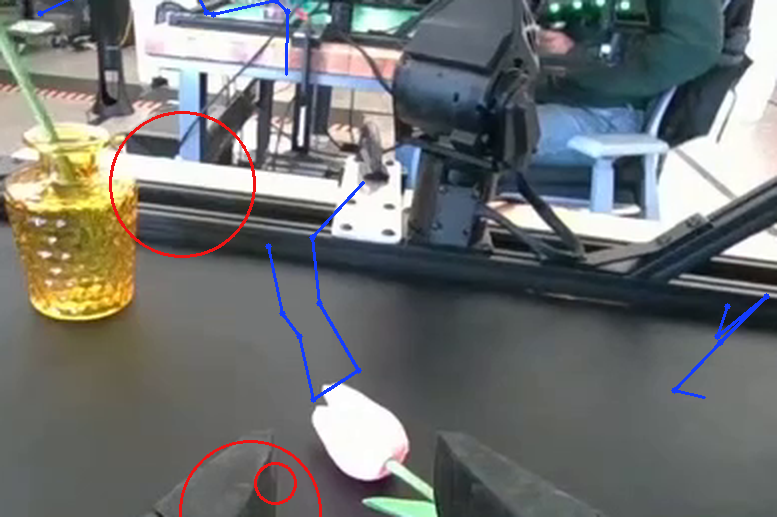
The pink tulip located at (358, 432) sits 17.3 cm from the gripper's fingertips.
